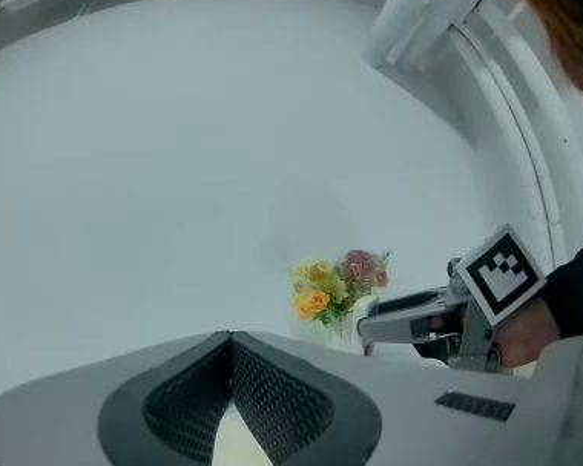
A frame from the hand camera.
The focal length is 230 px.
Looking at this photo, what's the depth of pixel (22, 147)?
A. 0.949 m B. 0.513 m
B.
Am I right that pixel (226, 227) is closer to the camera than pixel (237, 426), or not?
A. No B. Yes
A.
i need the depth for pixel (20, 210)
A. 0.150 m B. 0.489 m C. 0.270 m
B.
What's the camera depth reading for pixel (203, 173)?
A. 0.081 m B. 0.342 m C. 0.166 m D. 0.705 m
D.
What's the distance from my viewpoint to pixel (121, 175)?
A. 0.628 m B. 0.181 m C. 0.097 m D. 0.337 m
A.
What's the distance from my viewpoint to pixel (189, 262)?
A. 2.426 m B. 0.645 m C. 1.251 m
B.
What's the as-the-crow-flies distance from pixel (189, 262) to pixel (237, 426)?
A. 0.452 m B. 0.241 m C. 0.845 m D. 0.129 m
A.
